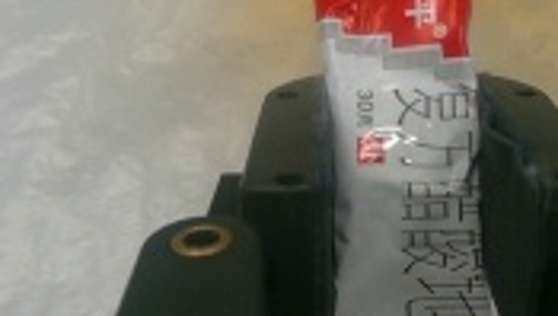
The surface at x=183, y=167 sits 14.0 centimeters from the camera.
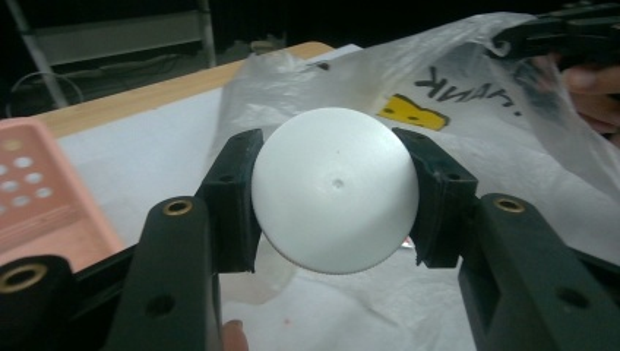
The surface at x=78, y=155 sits 31.9 centimeters from the camera.
